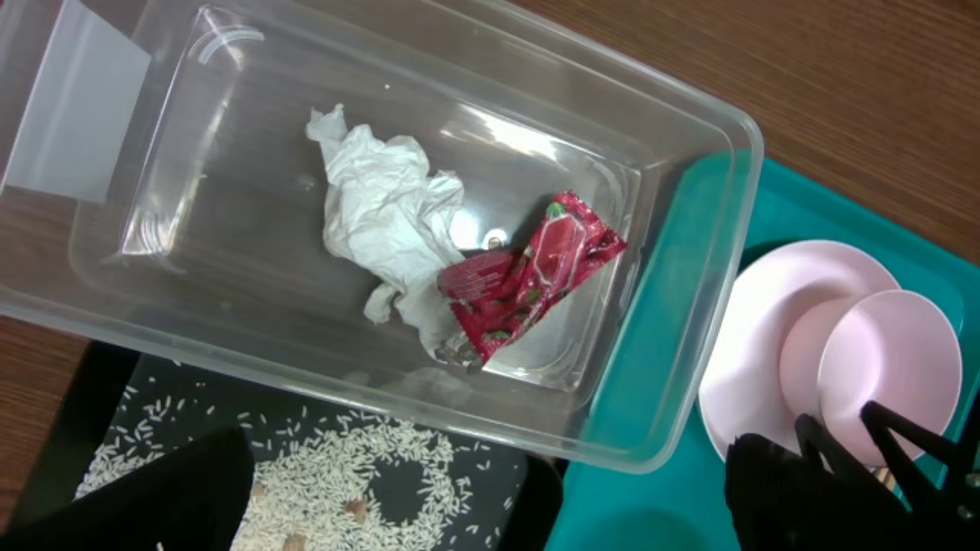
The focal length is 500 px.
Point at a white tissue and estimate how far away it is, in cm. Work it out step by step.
Location: (389, 208)
Edges: (323, 240), (450, 221)
Size in pixels = sqrt((450 - 323)^2 + (240 - 221)^2) = 128 px
True size ≈ 7.1 cm
Depth = focal length * true size / size in pixels = 500 * 7.1 / 128 = 27.7 cm
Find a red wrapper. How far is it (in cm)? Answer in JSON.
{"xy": [506, 285], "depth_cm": 29.2}
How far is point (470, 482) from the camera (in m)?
0.328
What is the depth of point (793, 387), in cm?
34.7
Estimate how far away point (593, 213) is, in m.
0.321
